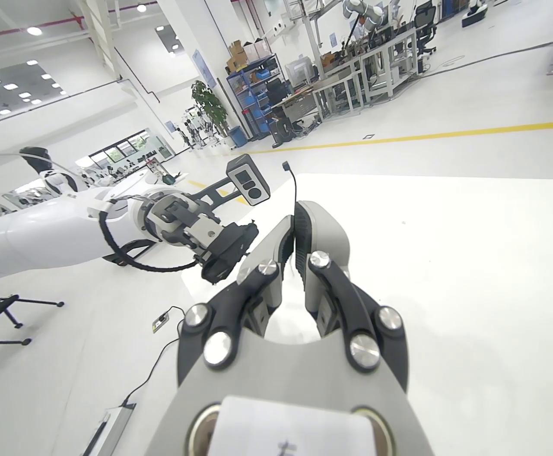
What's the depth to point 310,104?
3.95 m
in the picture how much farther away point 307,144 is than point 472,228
3.01 m
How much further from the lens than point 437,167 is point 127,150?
3.70 m
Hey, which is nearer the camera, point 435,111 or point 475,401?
Point 475,401
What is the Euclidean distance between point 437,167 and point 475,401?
1.85 m
